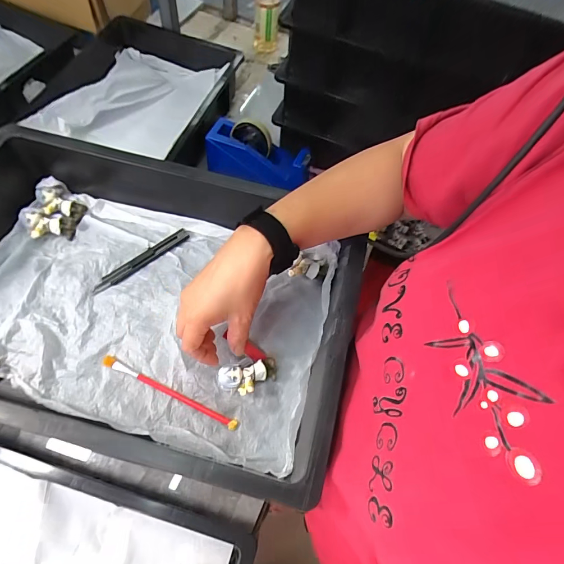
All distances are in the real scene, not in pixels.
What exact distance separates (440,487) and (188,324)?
0.746 feet

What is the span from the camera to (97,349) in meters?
0.376

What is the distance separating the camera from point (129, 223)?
18.40 inches

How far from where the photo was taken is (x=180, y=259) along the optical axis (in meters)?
0.452

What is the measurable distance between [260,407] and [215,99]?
1.833 ft

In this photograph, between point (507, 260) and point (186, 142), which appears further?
point (186, 142)

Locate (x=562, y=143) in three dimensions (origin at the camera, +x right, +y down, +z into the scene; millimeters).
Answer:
(156, -74, 212)

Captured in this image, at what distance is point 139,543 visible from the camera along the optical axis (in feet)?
1.281

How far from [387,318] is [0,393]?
40.1 cm

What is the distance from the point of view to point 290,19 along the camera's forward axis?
0.519 metres

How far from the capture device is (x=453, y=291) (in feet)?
0.767

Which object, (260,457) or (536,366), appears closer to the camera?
(536,366)

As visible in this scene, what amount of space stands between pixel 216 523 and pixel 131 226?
0.385 metres

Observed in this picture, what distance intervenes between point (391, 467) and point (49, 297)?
1.327 ft

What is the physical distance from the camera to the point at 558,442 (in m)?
0.155

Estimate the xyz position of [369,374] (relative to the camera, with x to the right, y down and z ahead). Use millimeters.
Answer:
(70, 77, 279)

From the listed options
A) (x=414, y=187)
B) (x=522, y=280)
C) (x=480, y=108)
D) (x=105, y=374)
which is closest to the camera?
(x=522, y=280)

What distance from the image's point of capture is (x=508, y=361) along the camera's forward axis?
188mm

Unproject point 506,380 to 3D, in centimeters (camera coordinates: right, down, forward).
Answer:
(11.9, 5.4, 18.6)

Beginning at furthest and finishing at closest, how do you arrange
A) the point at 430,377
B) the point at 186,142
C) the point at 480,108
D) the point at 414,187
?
the point at 186,142 → the point at 414,187 → the point at 480,108 → the point at 430,377

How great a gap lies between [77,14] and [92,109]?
0.856 feet

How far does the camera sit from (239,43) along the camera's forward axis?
78.3 cm

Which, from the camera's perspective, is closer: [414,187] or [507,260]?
[507,260]
